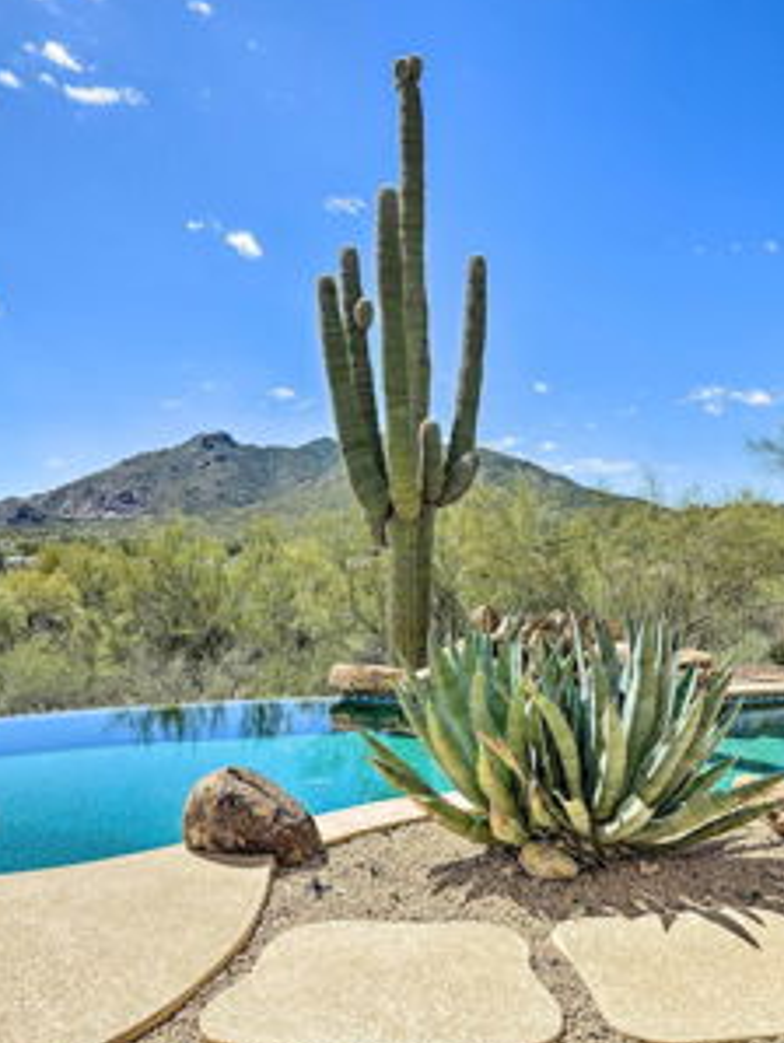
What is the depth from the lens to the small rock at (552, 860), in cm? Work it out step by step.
Opposite edges: (517, 853), (579, 872)
Physical span across the line of sight ≈ 23.9 cm
Span in pixels = sqrt((579 - 517)^2 + (872 - 853)^2) = 65 px
Focal length ≈ 810 px
Depth = focal length * physical span / span in pixels = 810 * 23.9 / 65 = 297.8 cm
